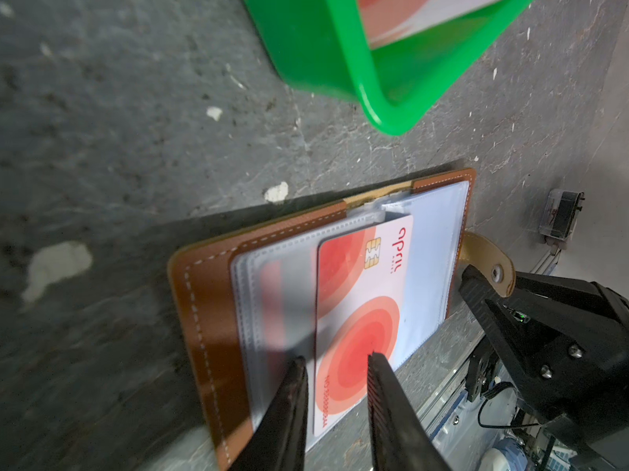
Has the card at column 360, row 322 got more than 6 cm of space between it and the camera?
yes
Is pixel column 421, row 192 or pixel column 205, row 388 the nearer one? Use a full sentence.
Comparing pixel column 421, row 192 with pixel column 205, row 388, the nearer to the camera is pixel column 205, row 388.
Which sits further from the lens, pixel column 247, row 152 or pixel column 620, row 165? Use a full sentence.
Given pixel column 620, row 165 and pixel column 247, row 152, the farther one from the lens is pixel column 620, row 165.
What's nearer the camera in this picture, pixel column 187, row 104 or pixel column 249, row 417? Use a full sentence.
Between pixel column 187, row 104 and pixel column 249, row 417, the one more in the foreground is pixel column 187, row 104.
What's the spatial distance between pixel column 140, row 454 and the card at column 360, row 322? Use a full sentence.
Measured in 3D, the distance from pixel column 140, row 454 to the card at column 360, row 322 is 7.9 cm.
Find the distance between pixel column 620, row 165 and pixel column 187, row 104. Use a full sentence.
Pixel column 620, row 165 and pixel column 187, row 104 sit about 65.1 cm from each other.
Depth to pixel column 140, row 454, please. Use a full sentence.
The distance from the camera to pixel column 140, row 454 comes out to 8.4 cm.
